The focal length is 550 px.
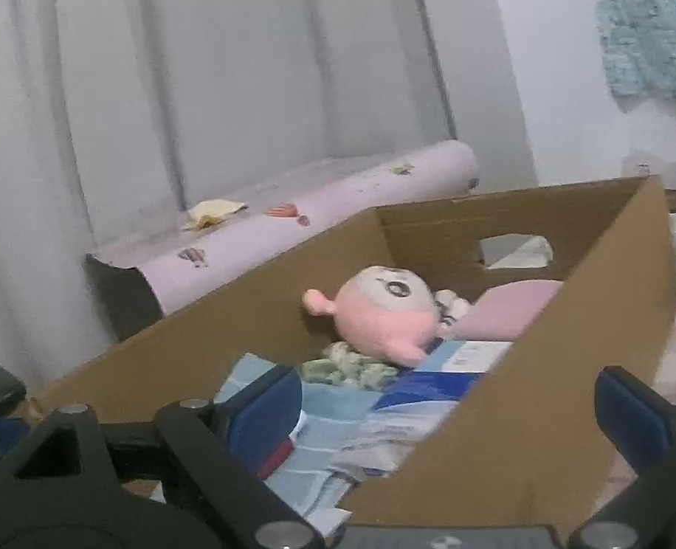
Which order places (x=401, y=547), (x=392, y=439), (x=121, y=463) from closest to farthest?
1. (x=401, y=547)
2. (x=121, y=463)
3. (x=392, y=439)

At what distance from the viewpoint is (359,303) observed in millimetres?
440

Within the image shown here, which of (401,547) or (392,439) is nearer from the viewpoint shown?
(401,547)

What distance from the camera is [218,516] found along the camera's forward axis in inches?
2.63

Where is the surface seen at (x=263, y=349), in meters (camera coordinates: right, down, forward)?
(-0.058, 0.057, 0.421)

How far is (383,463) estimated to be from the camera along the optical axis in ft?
0.942

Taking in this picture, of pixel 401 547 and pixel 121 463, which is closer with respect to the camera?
pixel 401 547

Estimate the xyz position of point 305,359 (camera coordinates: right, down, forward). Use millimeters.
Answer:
(-28, 68, 442)

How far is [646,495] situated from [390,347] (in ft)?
1.172

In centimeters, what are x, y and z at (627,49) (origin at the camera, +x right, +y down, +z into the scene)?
(91.4, -75.2, 149.8)

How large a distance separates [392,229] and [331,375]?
179 millimetres

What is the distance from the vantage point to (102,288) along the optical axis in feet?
3.551

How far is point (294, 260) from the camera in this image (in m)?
0.459

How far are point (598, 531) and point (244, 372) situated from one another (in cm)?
36.4

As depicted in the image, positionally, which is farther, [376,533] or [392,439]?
[392,439]

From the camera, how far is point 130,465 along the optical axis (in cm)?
9.1

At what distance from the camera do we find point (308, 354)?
445 mm

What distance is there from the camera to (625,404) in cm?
10.4

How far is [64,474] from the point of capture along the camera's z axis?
0.088 m

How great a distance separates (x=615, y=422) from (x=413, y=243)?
1.337 ft

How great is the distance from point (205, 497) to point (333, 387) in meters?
0.329

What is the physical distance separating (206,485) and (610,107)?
1.885 m

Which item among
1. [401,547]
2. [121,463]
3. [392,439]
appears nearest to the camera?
[401,547]
